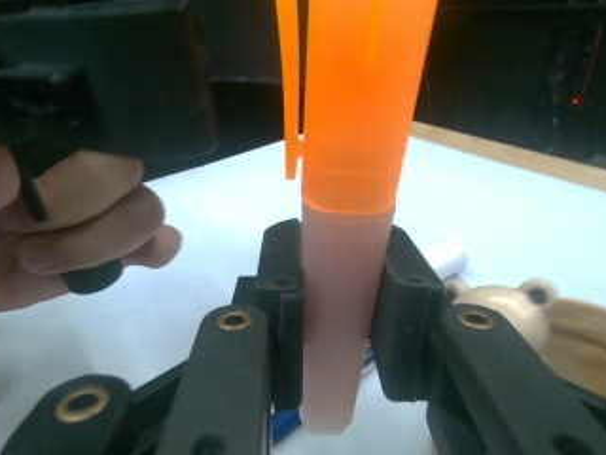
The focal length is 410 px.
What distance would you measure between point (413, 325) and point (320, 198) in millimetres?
29

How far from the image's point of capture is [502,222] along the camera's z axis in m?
0.349

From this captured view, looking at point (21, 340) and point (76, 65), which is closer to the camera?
point (76, 65)

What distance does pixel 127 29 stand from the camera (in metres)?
0.060

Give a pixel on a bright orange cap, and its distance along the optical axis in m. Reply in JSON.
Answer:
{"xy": [351, 190], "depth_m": 0.069}

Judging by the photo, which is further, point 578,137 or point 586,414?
point 578,137

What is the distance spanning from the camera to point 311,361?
9.4 cm

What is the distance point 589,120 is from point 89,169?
214.3 cm

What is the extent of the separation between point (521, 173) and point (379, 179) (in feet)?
1.363

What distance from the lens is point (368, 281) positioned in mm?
81

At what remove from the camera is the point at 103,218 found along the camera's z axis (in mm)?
144

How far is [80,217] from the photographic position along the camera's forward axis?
0.138 m

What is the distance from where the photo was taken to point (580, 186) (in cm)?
39.2

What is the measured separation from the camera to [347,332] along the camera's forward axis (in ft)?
0.287

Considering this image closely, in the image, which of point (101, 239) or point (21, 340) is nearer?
point (101, 239)

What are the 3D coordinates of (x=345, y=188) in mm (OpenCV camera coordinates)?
(7, -6, 69)

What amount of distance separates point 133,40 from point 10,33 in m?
0.026

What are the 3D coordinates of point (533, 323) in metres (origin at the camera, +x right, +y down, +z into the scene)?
(0.064, 0.027, 0.116)
